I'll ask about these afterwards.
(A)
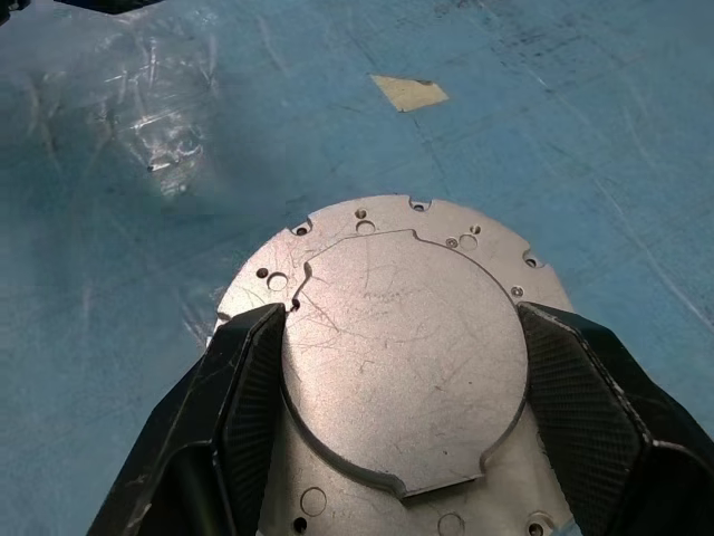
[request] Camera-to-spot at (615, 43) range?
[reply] About 8.5 inches.
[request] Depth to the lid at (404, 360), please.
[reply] About 3.6 inches.
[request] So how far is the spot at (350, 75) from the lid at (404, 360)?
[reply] About 6.2 inches.
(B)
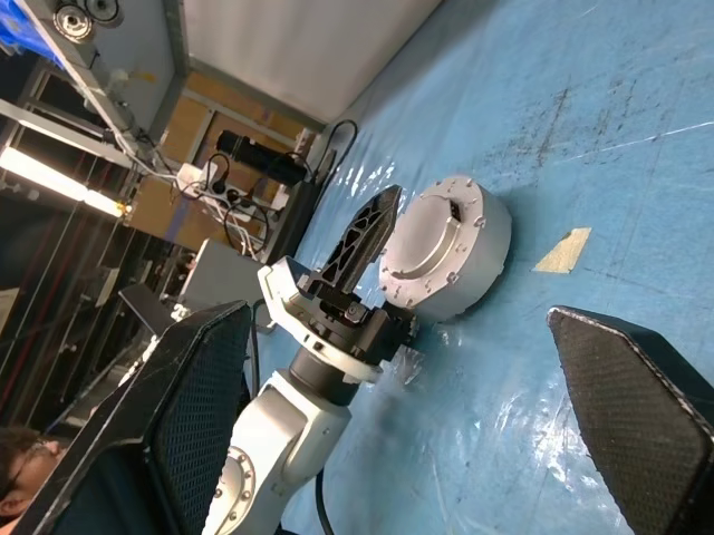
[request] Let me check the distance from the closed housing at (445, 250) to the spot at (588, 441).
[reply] About 6.8 inches.
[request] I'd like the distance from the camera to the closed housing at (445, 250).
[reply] About 10.0 inches.
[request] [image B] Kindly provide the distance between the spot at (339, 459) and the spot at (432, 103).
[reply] About 15.7 inches.
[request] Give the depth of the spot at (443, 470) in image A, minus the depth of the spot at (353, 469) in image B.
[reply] -9.6 inches.
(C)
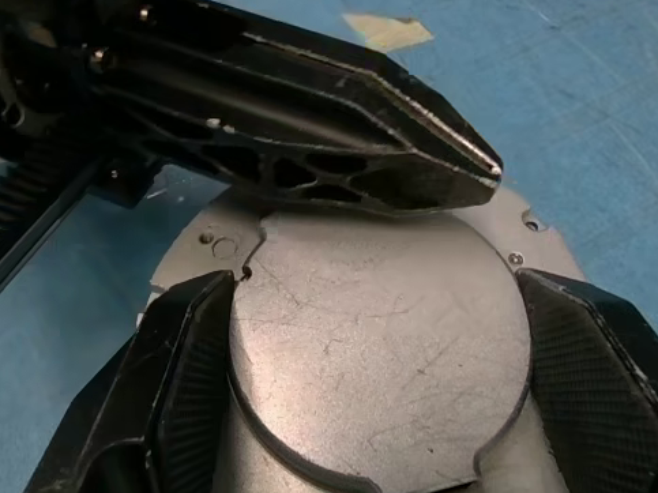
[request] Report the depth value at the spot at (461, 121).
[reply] About 3.6 inches.
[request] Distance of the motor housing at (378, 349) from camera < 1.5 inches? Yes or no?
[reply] No.
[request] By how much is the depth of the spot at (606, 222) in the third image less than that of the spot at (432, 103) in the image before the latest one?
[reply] 14.0 inches.
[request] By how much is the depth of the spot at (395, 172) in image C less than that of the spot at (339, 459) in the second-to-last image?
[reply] 10.1 inches.
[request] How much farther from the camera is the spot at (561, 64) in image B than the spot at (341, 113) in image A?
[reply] 4.0 inches.
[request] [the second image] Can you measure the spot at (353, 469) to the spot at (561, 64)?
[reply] About 12.6 inches.
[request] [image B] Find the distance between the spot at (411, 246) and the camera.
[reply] About 10.9 inches.
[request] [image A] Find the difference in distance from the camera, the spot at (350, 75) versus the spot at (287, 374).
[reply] About 4.4 inches.
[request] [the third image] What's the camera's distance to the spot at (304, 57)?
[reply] About 3.7 inches.
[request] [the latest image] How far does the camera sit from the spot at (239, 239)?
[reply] About 4.3 inches.
